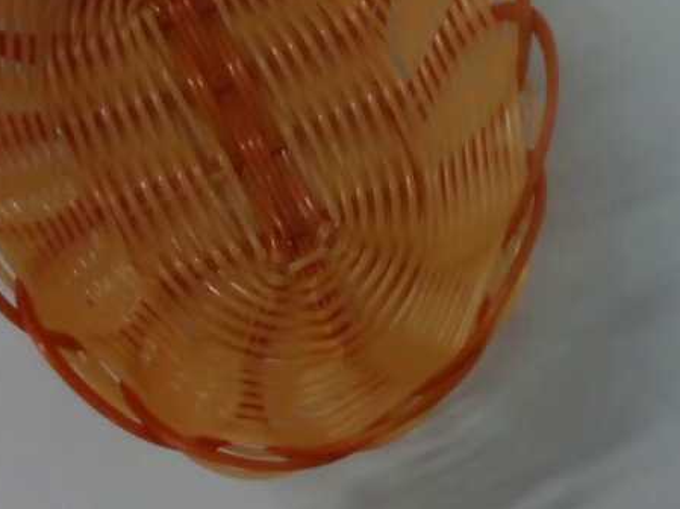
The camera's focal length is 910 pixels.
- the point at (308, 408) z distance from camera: 181 millimetres
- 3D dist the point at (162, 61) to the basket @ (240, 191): 36 millimetres
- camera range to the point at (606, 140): 222 millimetres
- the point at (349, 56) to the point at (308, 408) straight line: 83 millimetres
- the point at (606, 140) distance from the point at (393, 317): 72 millimetres
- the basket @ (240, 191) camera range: 208 millimetres
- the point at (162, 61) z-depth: 217 millimetres
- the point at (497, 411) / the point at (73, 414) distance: 97 millimetres
